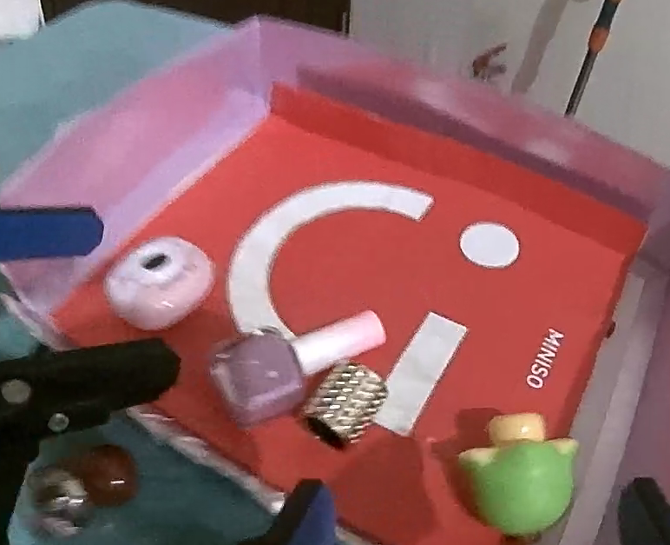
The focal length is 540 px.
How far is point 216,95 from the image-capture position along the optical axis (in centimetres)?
33.2

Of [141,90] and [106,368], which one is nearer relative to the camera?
[106,368]

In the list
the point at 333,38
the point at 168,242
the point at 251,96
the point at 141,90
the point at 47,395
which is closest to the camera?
the point at 47,395

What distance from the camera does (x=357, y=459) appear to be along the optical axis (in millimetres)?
212

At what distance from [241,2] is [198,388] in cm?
107.3

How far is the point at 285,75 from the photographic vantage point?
0.35m

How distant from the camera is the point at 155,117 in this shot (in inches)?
11.79

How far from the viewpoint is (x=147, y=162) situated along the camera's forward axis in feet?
1.01

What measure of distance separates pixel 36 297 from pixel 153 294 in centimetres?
8.6

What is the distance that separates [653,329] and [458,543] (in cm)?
15.8

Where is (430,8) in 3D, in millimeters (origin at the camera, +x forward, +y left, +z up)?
(1220, -201, 674)

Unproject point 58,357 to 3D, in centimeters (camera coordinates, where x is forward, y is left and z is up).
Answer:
(11.4, 6.7, -1.7)

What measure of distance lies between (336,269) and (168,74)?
6.23 inches

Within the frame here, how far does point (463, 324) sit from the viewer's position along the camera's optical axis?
25.4 cm

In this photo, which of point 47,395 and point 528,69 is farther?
point 528,69

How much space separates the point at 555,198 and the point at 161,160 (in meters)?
0.24

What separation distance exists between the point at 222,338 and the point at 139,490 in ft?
0.27

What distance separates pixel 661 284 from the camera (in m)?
0.26

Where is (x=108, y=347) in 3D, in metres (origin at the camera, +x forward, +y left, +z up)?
(0.125, 0.058, -0.016)

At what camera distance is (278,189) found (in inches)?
12.58

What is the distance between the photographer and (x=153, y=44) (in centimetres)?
46.8

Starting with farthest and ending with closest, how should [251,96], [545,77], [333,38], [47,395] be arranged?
[545,77] > [251,96] > [333,38] > [47,395]

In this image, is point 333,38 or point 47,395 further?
point 333,38
